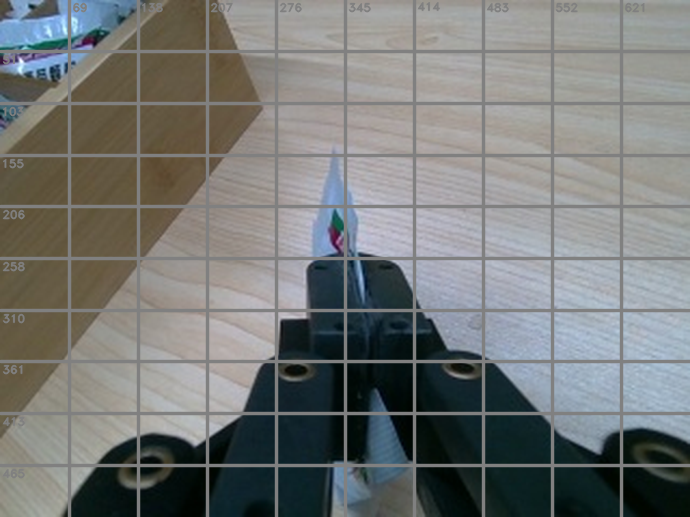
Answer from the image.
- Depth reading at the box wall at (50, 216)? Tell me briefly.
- Maybe 0.161 meters.
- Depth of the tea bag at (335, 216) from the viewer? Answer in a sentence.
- It's roughly 0.115 meters from the lens.
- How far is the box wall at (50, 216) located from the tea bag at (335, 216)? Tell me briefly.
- Roughly 0.113 meters.
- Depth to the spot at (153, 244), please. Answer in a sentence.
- It's 0.207 meters away.
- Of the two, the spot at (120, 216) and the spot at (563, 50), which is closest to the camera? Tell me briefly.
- Looks like the spot at (120, 216).
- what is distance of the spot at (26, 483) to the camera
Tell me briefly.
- Around 0.155 meters.
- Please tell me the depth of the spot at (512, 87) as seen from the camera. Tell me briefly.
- About 0.217 meters.
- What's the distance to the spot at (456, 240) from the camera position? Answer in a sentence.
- I'd estimate 0.177 meters.
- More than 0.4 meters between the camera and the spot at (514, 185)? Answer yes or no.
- no
